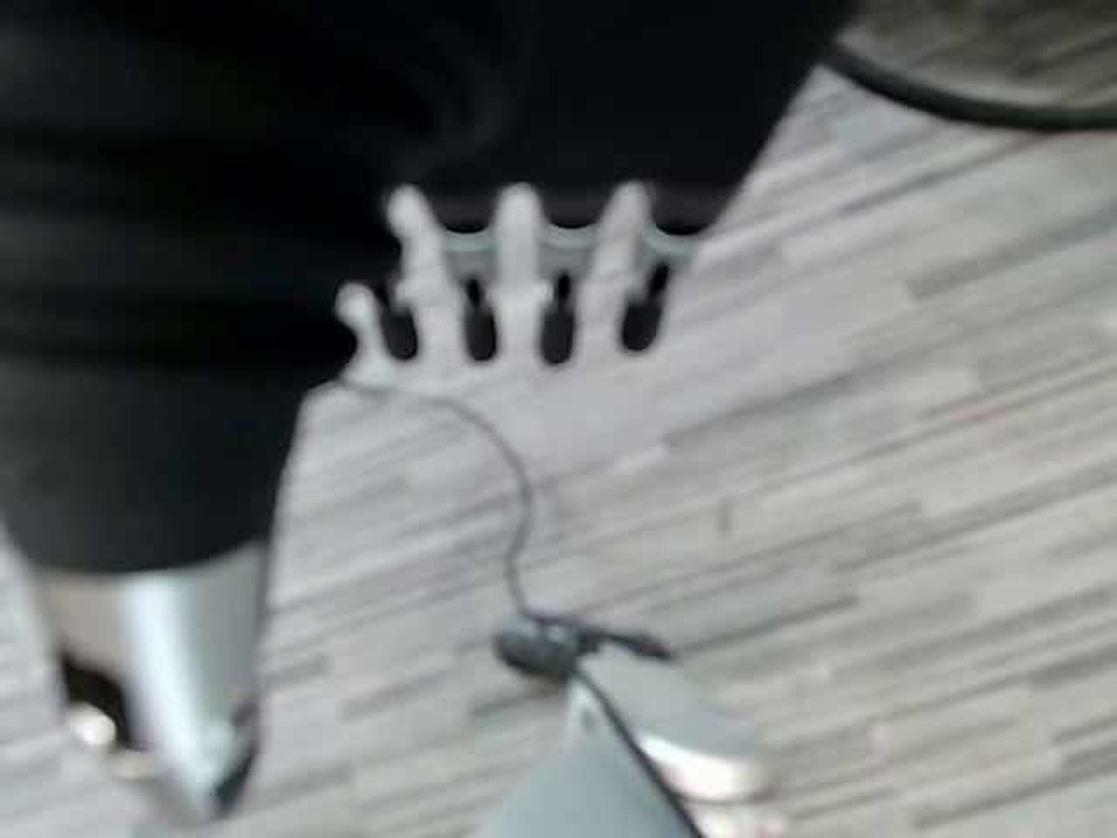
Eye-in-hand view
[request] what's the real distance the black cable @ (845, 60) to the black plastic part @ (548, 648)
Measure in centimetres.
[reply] The distance of the black cable @ (845, 60) from the black plastic part @ (548, 648) is about 75.6 centimeters.
